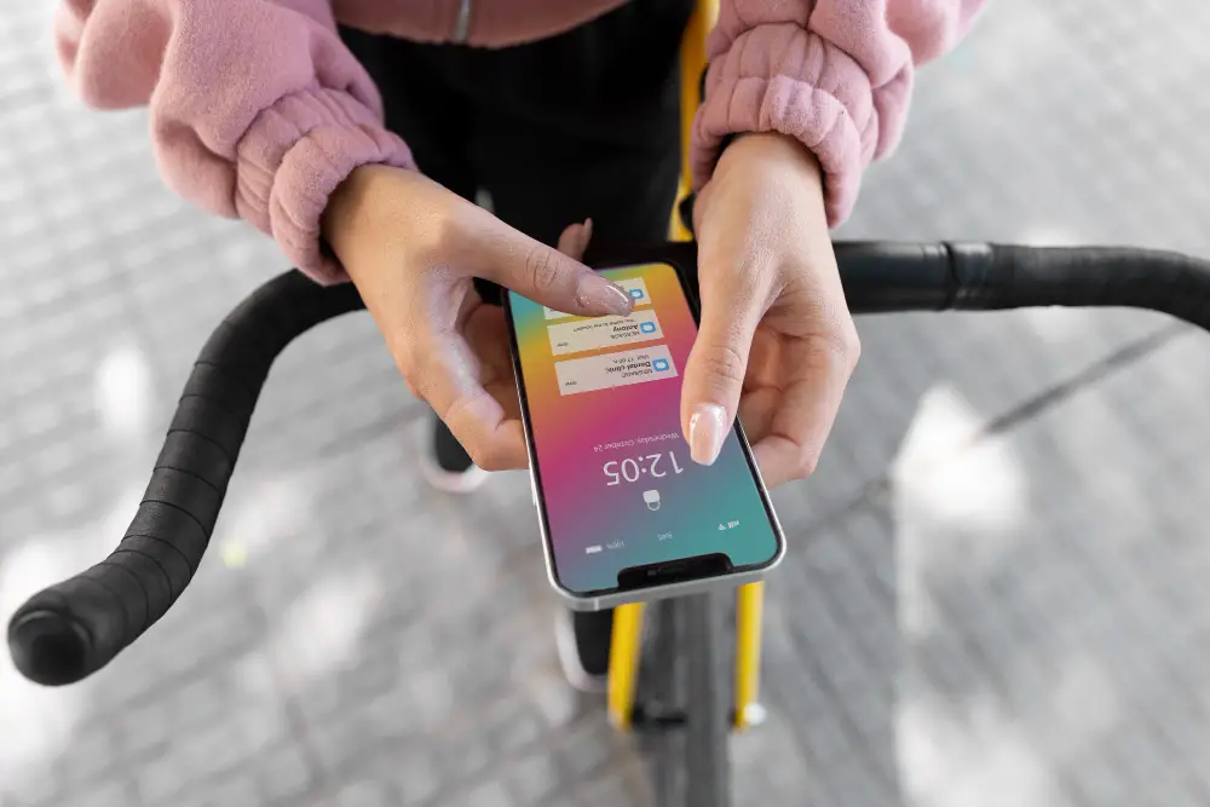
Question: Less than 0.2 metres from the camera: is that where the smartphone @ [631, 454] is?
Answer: no

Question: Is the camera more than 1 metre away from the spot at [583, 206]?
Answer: no

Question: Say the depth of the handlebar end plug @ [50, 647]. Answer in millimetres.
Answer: The camera is separated from the handlebar end plug @ [50, 647] by 431 millimetres.

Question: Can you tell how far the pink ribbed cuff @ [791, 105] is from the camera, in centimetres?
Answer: In this image, the depth of the pink ribbed cuff @ [791, 105] is roughly 53.4 centimetres.

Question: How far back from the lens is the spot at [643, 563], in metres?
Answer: The spot at [643, 563] lies at roughly 0.514 metres from the camera.

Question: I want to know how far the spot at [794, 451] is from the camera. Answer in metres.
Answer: The z-distance from the camera to the spot at [794, 451] is 0.543 metres.

